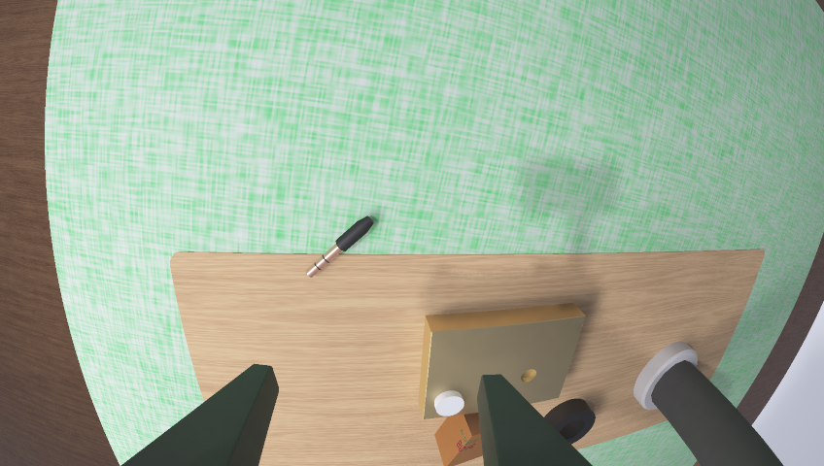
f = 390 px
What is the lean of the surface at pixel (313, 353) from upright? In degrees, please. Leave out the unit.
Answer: 90
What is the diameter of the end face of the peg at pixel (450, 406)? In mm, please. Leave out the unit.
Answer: 23
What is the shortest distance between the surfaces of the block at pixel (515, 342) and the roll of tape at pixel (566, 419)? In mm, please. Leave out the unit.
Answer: 41
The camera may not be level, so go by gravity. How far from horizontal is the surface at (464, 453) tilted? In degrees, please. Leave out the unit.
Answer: 22
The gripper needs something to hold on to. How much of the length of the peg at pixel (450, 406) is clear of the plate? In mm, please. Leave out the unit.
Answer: 7
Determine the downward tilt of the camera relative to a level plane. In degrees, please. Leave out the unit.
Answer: 67
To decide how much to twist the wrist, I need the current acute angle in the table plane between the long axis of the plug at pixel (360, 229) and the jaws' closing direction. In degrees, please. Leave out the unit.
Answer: 41
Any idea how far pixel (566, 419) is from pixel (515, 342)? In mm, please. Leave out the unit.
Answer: 141
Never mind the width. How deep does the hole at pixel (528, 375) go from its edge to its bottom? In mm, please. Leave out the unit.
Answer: 6
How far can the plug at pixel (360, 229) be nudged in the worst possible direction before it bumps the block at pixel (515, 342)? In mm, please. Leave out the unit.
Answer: 79
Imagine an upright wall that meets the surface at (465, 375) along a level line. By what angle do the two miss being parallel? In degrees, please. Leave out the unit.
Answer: 90
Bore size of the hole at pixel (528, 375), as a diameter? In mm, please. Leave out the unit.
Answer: 14
